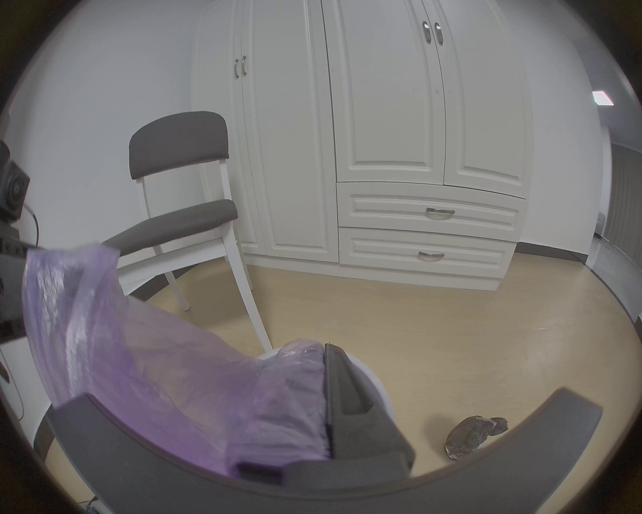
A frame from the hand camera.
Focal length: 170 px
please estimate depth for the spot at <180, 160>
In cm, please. 45 cm
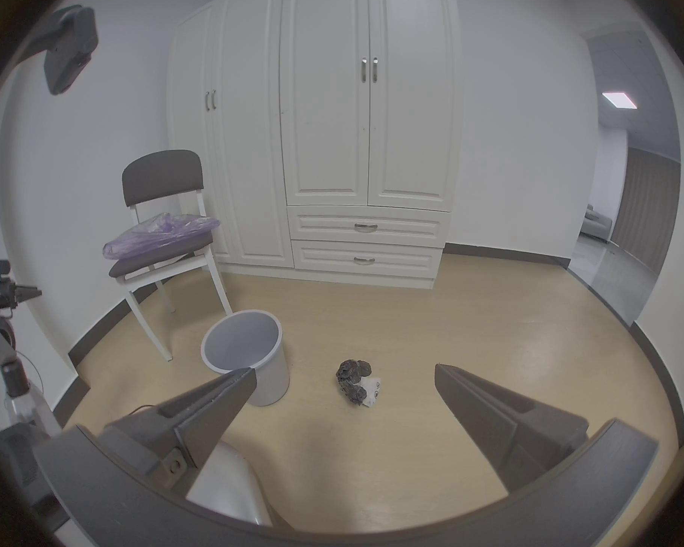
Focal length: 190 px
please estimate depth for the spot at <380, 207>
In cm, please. 86 cm
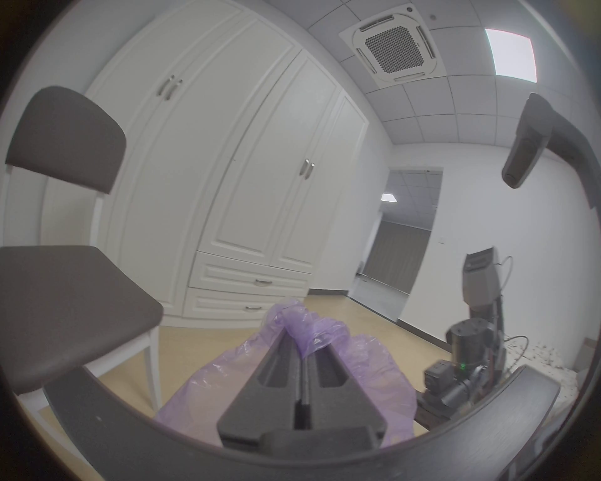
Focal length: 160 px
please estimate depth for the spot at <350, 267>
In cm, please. 249 cm
